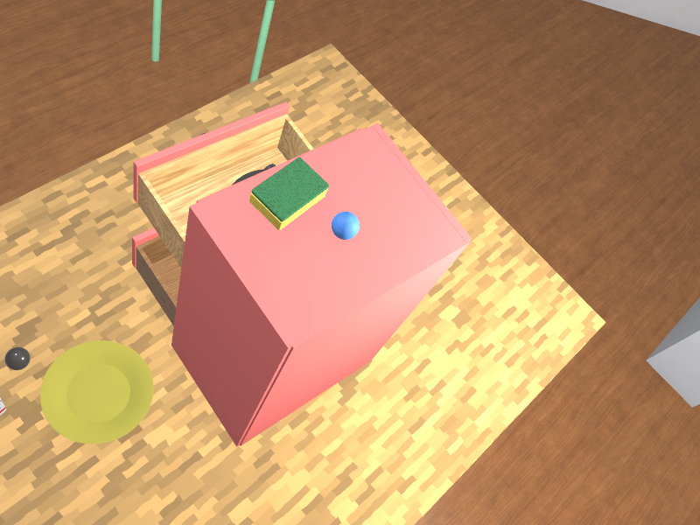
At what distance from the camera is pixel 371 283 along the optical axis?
97.9 cm

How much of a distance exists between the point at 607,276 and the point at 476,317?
1.370 m

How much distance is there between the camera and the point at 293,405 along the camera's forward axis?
133.4 centimetres

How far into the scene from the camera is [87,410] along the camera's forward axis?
1.298 meters

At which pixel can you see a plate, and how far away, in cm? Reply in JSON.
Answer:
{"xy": [96, 392], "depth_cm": 131.7}

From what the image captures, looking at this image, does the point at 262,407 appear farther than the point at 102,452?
No

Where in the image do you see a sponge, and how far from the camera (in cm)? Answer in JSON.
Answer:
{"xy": [289, 192], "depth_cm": 97.8}

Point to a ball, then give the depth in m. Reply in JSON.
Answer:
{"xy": [17, 358], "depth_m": 1.272}

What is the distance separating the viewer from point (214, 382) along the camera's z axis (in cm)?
126.3

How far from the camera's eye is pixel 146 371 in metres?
1.347

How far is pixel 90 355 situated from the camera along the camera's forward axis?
1.339m

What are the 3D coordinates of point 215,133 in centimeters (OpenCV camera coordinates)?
(-23.1, -22.2, 120.4)

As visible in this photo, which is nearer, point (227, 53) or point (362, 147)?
point (362, 147)

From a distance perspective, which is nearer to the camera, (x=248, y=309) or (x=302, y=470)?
(x=248, y=309)

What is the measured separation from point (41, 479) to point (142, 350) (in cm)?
28.9

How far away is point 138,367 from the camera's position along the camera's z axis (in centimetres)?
135.0

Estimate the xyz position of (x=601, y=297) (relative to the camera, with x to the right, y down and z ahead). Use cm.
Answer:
(97.8, 13.8, 272.3)

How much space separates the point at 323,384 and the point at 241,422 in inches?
7.27

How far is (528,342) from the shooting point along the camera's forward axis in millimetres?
1632

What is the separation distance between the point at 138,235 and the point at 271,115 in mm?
355
